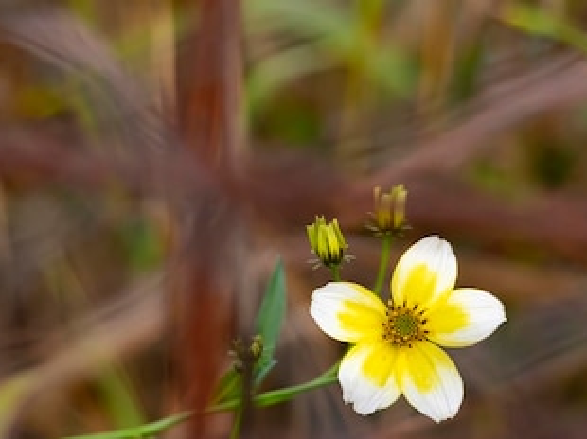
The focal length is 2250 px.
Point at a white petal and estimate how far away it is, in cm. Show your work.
Location: (430, 381)
Edge pixels: (409, 349), (451, 415)
Apparent size = √((451 - 409)² + (415 - 349)²) = 78 px
Actual size ≈ 1.4 cm
Distance from the camera = focal length × actual size / apparent size = 2250 × 1.4 / 78 = 40.4 cm
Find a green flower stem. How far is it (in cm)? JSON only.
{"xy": [160, 424], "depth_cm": 42.6}
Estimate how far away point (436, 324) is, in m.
0.414
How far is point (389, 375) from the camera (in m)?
0.407
